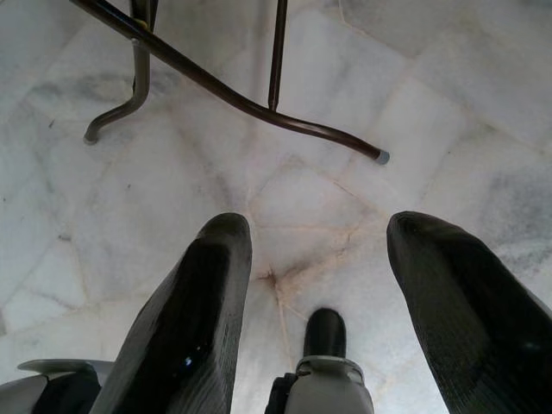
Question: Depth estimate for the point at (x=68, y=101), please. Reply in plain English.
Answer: Looks like 851 millimeters.

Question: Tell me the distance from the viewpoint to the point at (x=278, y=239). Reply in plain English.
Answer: Looks like 676 millimeters.

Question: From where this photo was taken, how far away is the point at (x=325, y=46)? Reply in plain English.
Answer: Maybe 749 millimeters.

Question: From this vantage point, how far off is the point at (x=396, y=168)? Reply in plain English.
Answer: The depth is 668 millimeters.

